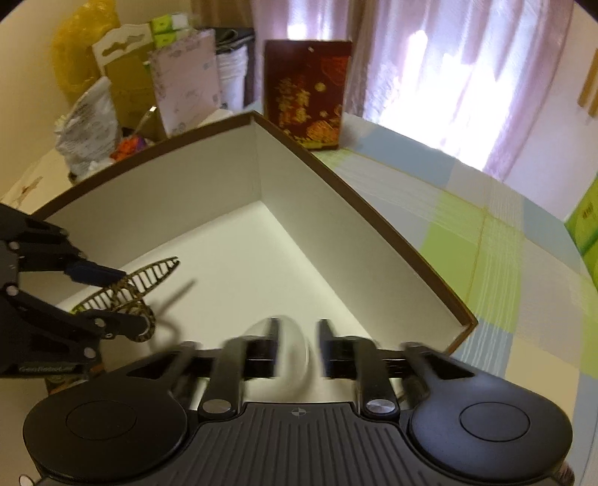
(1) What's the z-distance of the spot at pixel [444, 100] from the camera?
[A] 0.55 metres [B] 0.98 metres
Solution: B
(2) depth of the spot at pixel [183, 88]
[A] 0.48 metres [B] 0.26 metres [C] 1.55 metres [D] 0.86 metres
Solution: D
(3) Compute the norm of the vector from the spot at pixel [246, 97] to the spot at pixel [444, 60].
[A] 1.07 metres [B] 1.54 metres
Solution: A
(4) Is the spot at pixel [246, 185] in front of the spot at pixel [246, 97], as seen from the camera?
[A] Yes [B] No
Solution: A
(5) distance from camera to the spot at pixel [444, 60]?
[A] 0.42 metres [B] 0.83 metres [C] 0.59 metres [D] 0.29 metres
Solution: B
